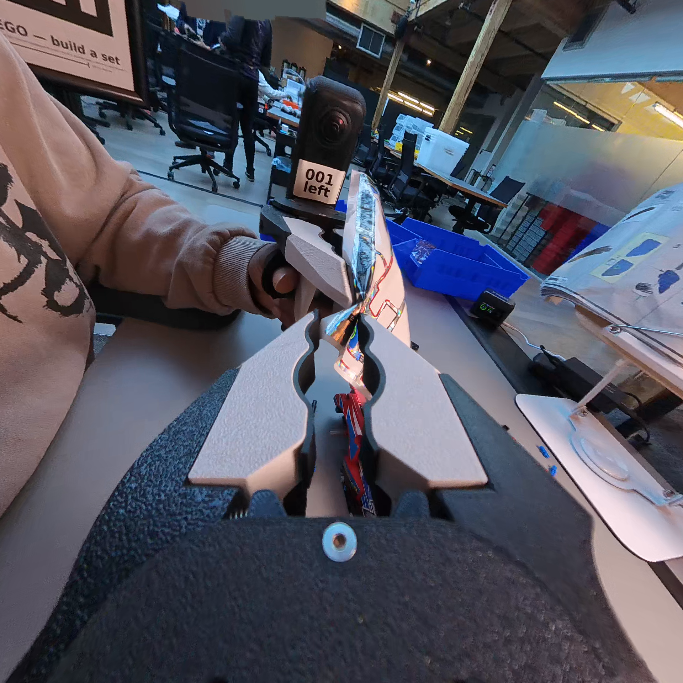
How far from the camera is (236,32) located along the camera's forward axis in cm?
259.6

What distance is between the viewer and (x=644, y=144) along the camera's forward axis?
3.341 m

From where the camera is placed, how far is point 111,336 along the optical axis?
1.021 ft

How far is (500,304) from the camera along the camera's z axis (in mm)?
637

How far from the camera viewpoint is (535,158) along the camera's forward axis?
4673 millimetres

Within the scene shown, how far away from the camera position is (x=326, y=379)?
36.5cm

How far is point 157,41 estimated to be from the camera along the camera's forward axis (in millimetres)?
2990

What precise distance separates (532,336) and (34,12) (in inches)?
117.92

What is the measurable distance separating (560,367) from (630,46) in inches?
227.18

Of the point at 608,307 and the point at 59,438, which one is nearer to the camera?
the point at 59,438

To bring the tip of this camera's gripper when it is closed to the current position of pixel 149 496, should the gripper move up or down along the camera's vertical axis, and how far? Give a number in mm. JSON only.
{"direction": "down", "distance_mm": 47}

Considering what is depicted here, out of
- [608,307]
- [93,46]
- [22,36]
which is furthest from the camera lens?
[93,46]

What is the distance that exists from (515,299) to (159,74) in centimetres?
447.9

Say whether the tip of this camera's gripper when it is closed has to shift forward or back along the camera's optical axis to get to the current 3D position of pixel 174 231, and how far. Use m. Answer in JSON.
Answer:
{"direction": "forward", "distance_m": 0.148}

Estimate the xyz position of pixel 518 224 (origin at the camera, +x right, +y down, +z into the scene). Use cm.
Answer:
(308.3, -202.9, 499.2)

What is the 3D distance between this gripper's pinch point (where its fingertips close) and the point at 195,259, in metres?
0.203

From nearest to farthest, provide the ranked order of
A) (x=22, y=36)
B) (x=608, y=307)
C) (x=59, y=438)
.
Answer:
(x=59, y=438) < (x=608, y=307) < (x=22, y=36)

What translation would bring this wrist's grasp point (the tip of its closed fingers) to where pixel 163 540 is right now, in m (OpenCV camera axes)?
(-0.033, 0.051, -0.100)

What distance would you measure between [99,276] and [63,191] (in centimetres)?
9.2

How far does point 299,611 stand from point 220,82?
321.1 centimetres

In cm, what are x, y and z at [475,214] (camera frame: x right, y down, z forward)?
(185.2, -175.3, 395.1)

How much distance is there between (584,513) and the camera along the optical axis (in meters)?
0.328

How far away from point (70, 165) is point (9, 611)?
343 mm

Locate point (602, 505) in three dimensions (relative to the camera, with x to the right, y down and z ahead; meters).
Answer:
(0.312, 0.197, 0.343)

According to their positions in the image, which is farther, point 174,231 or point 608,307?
point 608,307

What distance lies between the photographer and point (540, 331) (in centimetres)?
265.8

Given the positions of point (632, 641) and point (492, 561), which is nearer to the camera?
point (492, 561)
